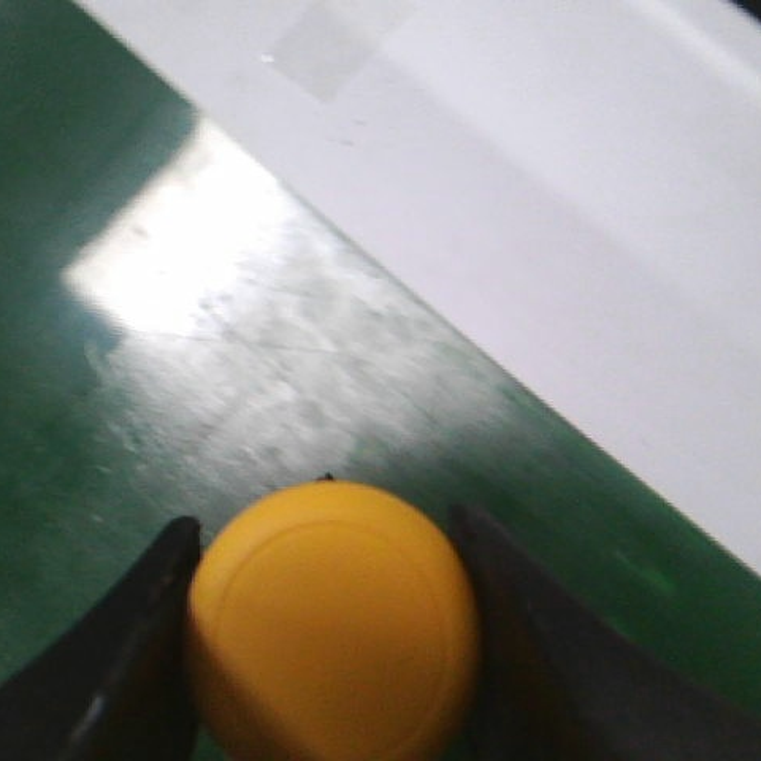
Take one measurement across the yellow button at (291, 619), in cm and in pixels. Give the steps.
Physical size ≈ 3.5 cm
Edge pixels: (189, 619), (478, 619)
Apparent size = 478 − 189 = 289 px
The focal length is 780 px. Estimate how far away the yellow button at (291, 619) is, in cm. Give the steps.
Depth = focal length × physical size ÷ apparent size = 780 × 3.5 ÷ 289 = 9.4 cm
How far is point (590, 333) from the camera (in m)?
0.258
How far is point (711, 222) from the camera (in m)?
0.264
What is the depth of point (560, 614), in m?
0.083
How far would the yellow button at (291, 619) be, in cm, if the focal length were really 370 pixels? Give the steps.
Depth = focal length × physical size ÷ apparent size = 370 × 3.5 ÷ 289 = 4.5 cm
